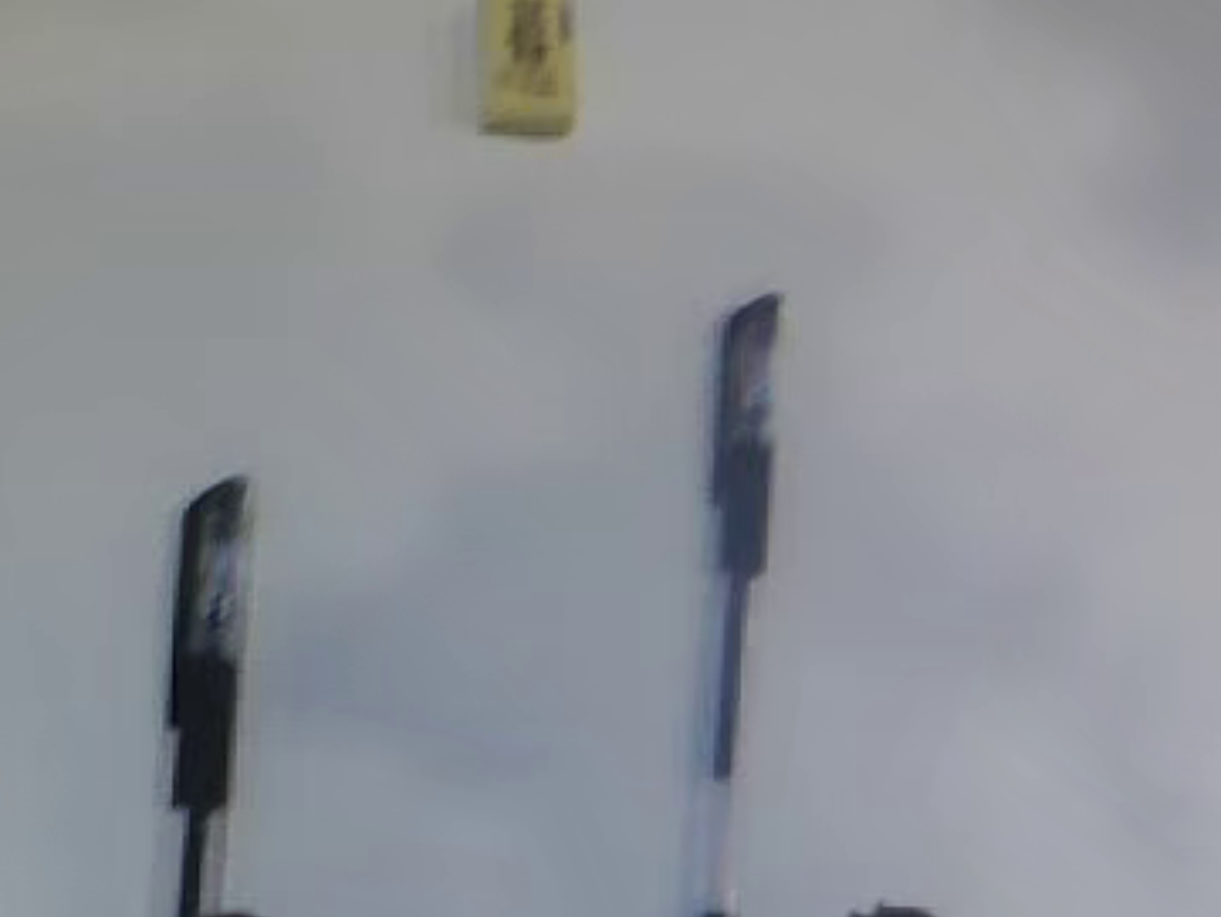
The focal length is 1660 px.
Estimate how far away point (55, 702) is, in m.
0.33
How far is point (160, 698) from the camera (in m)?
0.33
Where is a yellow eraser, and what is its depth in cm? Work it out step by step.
Position in the image: (525, 28)
Opposite edges: (481, 62), (573, 62)
Size in pixels = 573 - 481 = 92 px
Actual size ≈ 2.1 cm
Depth = focal length × actual size / size in pixels = 1660 × 2.1 / 92 = 37.9 cm
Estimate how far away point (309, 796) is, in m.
0.33
